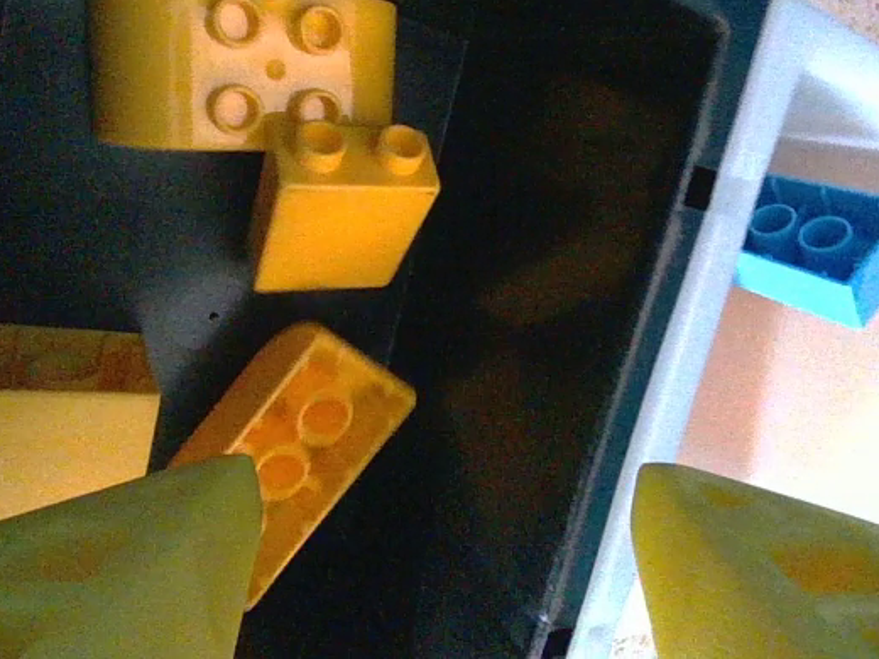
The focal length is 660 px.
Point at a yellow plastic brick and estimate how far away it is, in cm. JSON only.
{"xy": [310, 409], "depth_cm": 15.0}
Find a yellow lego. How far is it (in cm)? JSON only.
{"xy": [54, 406], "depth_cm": 11.3}
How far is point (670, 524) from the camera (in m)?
0.079
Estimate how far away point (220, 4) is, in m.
0.115
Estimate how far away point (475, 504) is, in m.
0.143
